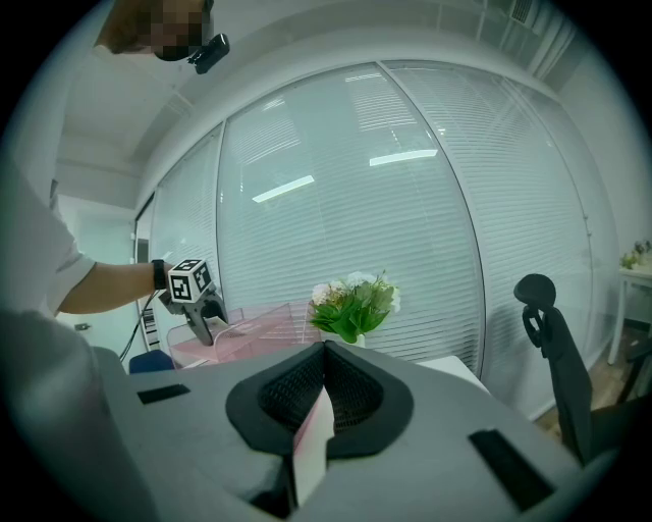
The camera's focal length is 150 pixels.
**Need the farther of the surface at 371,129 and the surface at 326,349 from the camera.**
The surface at 371,129.

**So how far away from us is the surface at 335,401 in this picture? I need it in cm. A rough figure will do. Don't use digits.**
Nine centimetres.

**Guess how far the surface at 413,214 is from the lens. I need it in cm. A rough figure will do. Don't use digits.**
Forty-seven centimetres.

